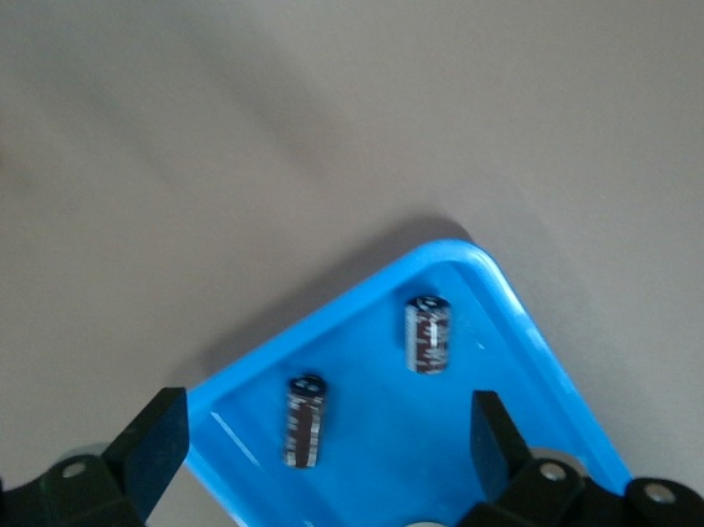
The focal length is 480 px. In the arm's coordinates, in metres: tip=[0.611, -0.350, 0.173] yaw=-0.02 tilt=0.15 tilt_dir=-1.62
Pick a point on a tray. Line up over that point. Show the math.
Tray: pixel (393, 467)
Going straight down, the gripper lands at: (345, 263)
Gap right in the image ≈ 0.034 m
Gap up in the image ≈ -0.168 m
Image right, in the arm's axes = (cos(yaw), sin(yaw)) = (cos(-0.02), sin(-0.02)) = (1.000, -0.020)
Image up, in the arm's axes = (-sin(yaw), cos(yaw)) = (0.020, 1.000)
Move = gap right * image right + gap up * image up = 0.034 * (1.000, -0.020) + (-0.168) * (0.020, 1.000) = (0.031, -0.169) m
New position = tip + move = (0.611, -0.350) + (0.031, -0.169) = (0.642, -0.519) m
Length of the move = sqrt(0.031^2 + (-0.169)^2) = 0.172 m
Lined up before moving (within 0.02 m)? 0.172 >= 0.02, so no
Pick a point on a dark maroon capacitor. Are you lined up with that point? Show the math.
Dark maroon capacitor: pixel (426, 312)
Going straight down, the gripper lands at: (345, 263)
Gap right in the image ≈ 0.052 m
Gap up in the image ≈ -0.024 m
Image right, in the arm's axes = (cos(yaw), sin(yaw)) = (cos(-0.02), sin(-0.02)) = (1.000, -0.020)
Image up, in the arm's axes = (-sin(yaw), cos(yaw)) = (0.020, 1.000)
Move = gap right * image right + gap up * image up = 0.052 * (1.000, -0.020) + (-0.024) * (0.020, 1.000) = (0.052, -0.025) m
New position = tip + move = (0.611, -0.350) + (0.052, -0.025) = (0.663, -0.375) m
Length of the move = sqrt(0.052^2 + (-0.025)^2) = 0.058 m
Lined up (within 0.02 m)? 0.058 >= 0.02, so no
